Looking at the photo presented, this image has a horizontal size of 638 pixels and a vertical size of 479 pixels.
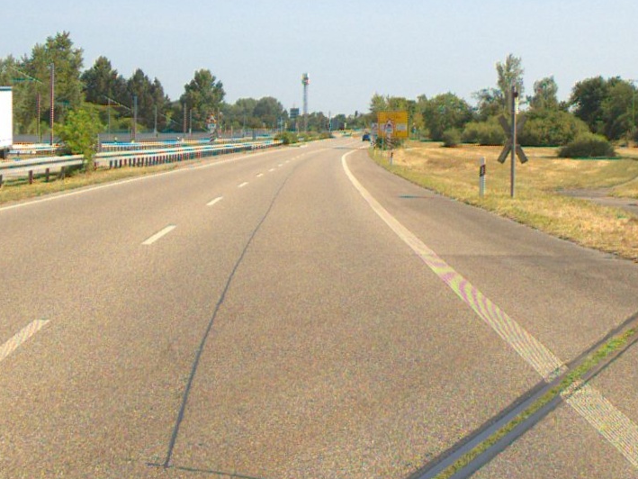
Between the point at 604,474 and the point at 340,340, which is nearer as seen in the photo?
the point at 604,474

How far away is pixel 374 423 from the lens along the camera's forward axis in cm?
734

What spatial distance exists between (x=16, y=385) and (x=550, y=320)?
4.67 m

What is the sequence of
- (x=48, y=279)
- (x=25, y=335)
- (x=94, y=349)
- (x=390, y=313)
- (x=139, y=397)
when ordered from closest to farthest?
(x=139, y=397) → (x=94, y=349) → (x=25, y=335) → (x=390, y=313) → (x=48, y=279)

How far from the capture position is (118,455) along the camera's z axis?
6610 mm

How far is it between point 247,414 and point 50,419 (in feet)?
3.24

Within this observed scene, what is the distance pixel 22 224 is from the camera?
21302 millimetres

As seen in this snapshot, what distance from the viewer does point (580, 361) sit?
9.28m

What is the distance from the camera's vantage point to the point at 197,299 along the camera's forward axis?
12334 mm

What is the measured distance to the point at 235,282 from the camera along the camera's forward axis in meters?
13.6

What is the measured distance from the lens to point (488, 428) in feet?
23.8

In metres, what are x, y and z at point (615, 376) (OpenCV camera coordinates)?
(1.77, 0.78, 8.81)

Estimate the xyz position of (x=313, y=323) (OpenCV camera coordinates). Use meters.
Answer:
(-0.04, 0.59, 10.83)

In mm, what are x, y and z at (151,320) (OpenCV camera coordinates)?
(-1258, 579, 10972)

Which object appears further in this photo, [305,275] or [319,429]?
[305,275]

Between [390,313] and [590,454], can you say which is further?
[390,313]

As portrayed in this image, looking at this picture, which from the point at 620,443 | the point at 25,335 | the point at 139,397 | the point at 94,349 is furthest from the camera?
the point at 25,335

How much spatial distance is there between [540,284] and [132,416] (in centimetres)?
715

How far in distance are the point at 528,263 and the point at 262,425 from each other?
9208 mm

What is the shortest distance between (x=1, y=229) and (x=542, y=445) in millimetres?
14406

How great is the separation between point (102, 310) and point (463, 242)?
7.98 m

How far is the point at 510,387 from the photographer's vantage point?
8513 millimetres

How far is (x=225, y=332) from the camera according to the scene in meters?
10.4
